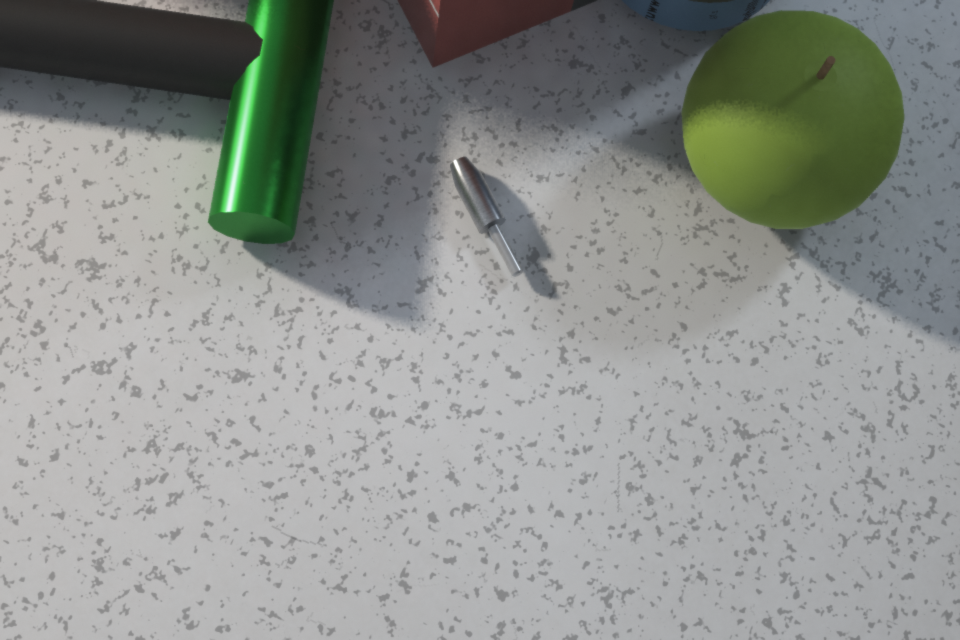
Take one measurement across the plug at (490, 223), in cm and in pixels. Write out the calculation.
True size ≈ 4.2 cm
Edge pixels: (456, 159), (518, 274)
Apparent size = √((518 − 456)² + (274 − 159)²) = 131 px
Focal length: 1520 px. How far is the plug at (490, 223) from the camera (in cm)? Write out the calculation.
Depth = focal length × true size / apparent size = 1520 × 4.2 / 131 = 48.7 cm
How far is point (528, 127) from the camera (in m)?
0.50
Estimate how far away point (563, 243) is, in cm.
48.8
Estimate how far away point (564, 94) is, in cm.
50.3
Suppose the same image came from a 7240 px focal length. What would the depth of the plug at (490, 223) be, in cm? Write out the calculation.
Depth = focal length × true size / apparent size = 7240 × 4.2 / 131 = 232.1 cm
